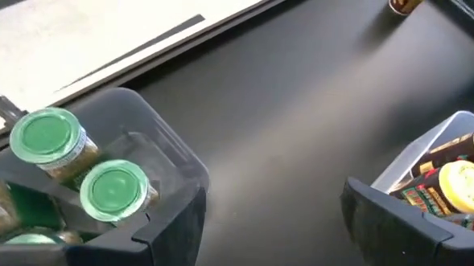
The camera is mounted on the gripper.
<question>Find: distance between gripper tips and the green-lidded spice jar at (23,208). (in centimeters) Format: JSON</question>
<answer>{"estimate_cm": 21.6}</answer>
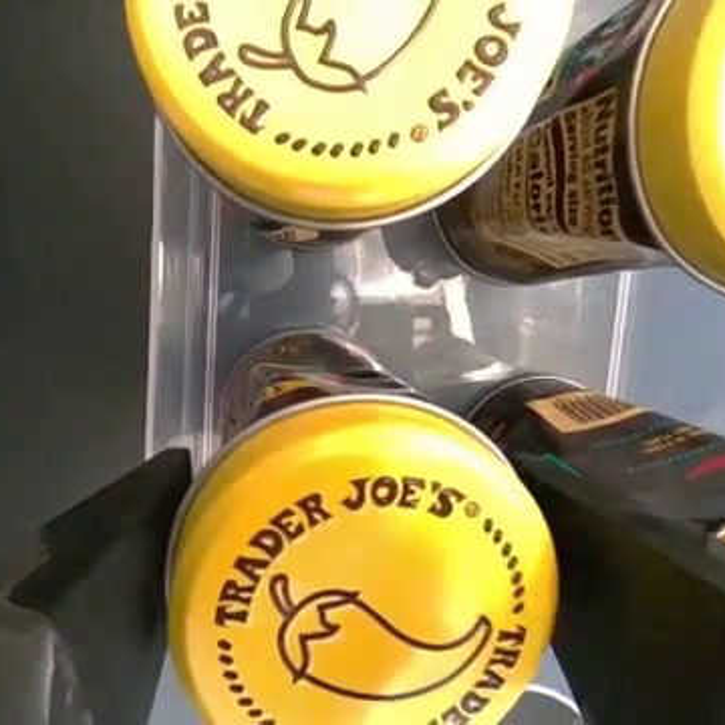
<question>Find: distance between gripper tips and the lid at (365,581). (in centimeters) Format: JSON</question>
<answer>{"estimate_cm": 3.3}</answer>
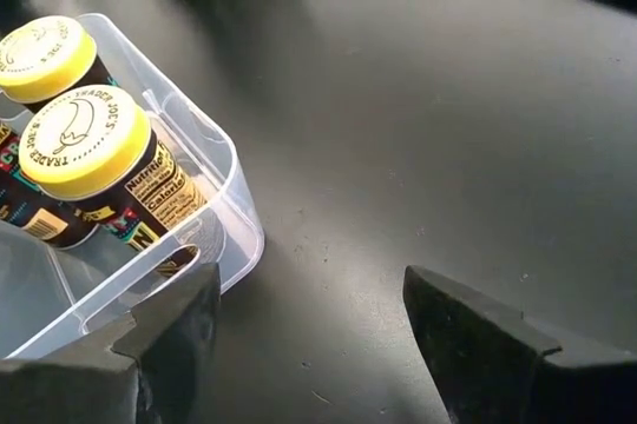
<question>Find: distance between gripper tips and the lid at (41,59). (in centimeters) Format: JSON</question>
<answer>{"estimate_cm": 16.5}</answer>
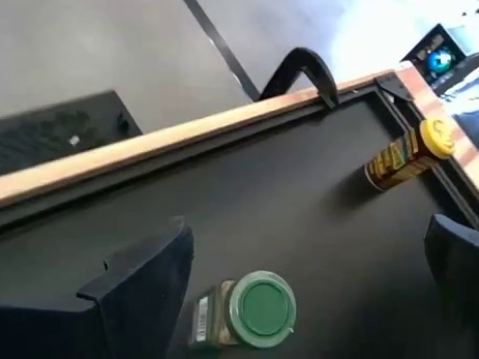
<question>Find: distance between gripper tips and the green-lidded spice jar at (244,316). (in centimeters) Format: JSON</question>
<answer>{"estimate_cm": 11.1}</answer>
